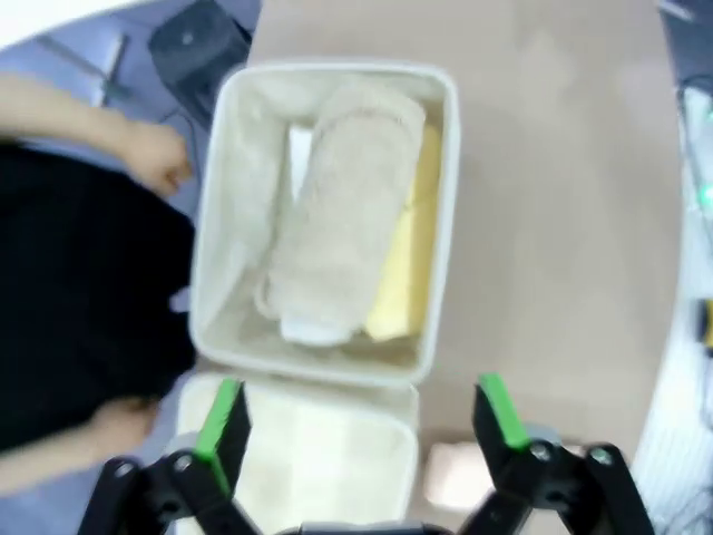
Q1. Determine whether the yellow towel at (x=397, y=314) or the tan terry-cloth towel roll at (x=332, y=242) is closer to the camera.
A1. the tan terry-cloth towel roll

